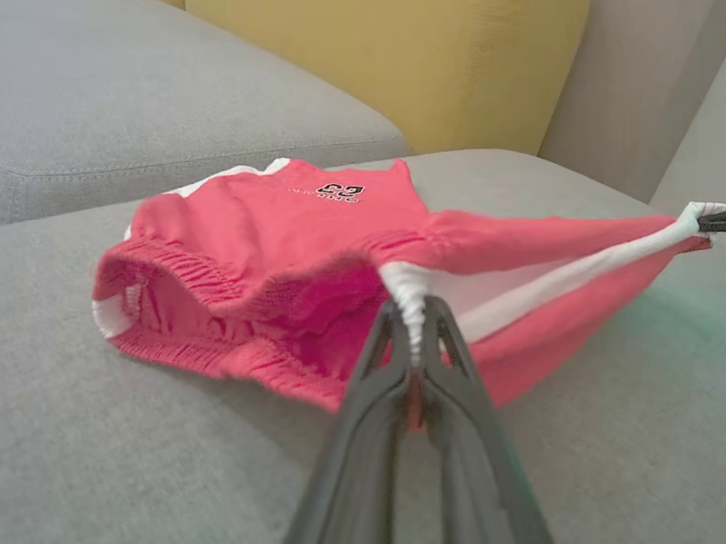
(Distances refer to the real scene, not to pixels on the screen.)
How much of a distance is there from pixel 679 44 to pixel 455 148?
1.350ft

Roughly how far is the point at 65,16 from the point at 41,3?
0.132m

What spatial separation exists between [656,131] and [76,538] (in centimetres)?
95.1

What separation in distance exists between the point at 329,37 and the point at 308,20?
0.274 feet

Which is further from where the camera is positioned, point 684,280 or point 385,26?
point 385,26

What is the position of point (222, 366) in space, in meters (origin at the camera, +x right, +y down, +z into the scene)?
(-0.057, 0.039, 0.188)

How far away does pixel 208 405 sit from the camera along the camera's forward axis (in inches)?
7.54

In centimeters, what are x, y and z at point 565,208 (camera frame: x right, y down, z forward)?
(20.9, -6.6, 44.4)

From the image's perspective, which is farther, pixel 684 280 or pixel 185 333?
pixel 684 280

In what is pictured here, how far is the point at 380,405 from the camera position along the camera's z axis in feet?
0.244

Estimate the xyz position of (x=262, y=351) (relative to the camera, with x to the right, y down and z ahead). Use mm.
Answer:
(-36, 29, 165)

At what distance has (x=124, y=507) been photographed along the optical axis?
156mm

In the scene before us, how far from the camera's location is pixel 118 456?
17.0 centimetres

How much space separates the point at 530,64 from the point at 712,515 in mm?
703

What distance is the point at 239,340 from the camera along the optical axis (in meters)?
0.187

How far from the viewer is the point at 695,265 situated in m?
0.388

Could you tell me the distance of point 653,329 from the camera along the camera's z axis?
0.288 meters

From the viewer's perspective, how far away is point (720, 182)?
2.907 ft

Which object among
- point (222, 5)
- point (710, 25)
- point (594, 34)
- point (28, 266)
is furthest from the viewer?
point (222, 5)

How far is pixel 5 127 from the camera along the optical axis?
1.583 ft

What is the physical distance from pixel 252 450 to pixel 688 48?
0.878 metres

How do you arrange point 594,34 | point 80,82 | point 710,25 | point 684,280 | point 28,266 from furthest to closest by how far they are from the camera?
point 594,34 → point 710,25 → point 80,82 → point 684,280 → point 28,266

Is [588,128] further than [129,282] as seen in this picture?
Yes
